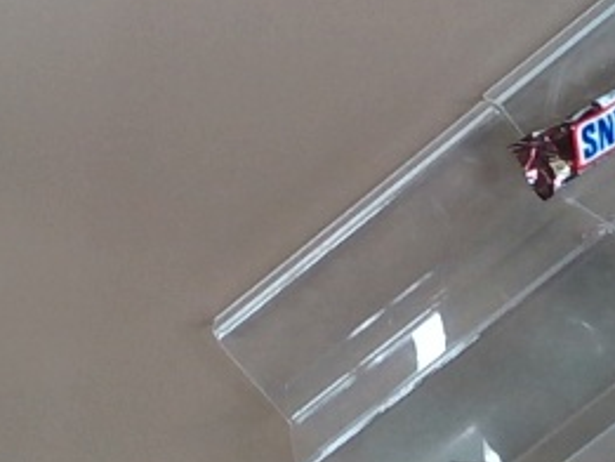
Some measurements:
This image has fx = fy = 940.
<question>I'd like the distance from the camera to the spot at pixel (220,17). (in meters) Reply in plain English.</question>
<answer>The spot at pixel (220,17) sits about 0.574 m away.</answer>
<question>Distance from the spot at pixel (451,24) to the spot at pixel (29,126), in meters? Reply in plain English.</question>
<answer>Looks like 0.274 m.</answer>
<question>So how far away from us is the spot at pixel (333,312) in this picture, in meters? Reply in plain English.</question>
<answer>Its depth is about 0.615 m.</answer>
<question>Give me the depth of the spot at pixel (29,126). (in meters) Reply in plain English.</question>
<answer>I'd estimate 0.582 m.</answer>
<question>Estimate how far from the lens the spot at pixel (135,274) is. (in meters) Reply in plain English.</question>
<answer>The spot at pixel (135,274) sits about 0.606 m away.</answer>
